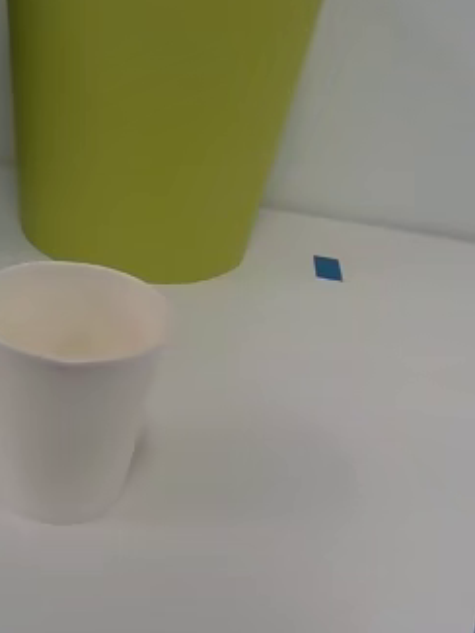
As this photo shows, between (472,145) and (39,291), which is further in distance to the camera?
(472,145)

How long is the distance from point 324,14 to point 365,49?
0.04 m

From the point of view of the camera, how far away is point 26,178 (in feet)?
1.60

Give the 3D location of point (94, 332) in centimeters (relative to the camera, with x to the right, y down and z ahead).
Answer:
(-5.8, 0.7, 30.9)

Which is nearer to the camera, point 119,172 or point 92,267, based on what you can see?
point 92,267

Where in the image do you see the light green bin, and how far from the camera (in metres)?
(158,55), 0.410 metres

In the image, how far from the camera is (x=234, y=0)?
1.325 feet

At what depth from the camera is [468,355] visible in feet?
1.57

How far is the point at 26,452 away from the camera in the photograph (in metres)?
0.27

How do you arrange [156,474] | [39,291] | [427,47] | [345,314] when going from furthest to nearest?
[427,47]
[345,314]
[156,474]
[39,291]

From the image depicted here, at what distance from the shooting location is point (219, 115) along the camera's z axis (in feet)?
1.44

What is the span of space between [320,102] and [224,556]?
41.2 cm

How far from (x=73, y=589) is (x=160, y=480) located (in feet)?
0.23

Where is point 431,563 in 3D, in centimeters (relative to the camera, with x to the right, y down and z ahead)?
(8.0, 10.2, 31.0)

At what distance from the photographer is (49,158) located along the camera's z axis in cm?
45.9

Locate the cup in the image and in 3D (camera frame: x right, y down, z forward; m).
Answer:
[65, 388], at (-0.056, 0.024, 0.247)

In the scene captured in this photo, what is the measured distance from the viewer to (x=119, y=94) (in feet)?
1.38

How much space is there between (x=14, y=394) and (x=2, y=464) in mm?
44

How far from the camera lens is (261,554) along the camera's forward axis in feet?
0.97
